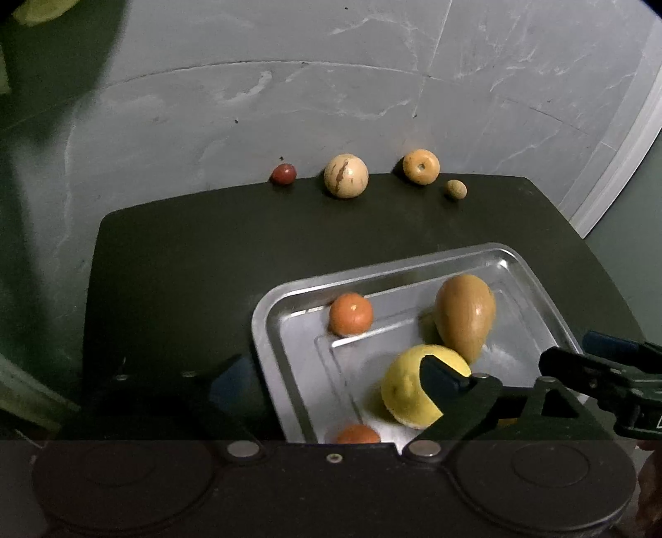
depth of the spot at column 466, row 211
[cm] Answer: The camera is 38 centimetres from the spot at column 466, row 211.
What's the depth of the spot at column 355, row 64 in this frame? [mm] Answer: About 263 millimetres.
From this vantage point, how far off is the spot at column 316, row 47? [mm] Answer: Approximately 235 millimetres.
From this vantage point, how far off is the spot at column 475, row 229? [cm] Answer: Around 37 centimetres.
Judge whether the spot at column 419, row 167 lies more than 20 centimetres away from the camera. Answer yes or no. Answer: yes
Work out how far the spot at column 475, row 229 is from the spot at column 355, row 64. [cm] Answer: It comes to 24 centimetres.
